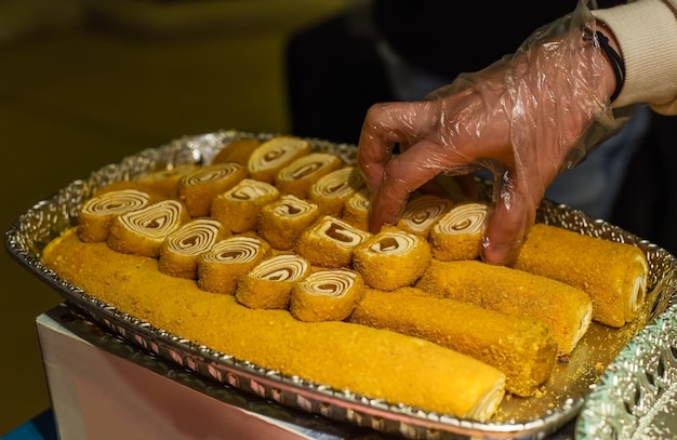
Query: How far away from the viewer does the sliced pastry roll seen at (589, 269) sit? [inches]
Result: It's roughly 31.0 in from the lens.
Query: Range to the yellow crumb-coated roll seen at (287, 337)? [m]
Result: Its depth is about 0.724 m.
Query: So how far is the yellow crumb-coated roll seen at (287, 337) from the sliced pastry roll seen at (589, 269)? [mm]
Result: About 190 mm, straight-line.
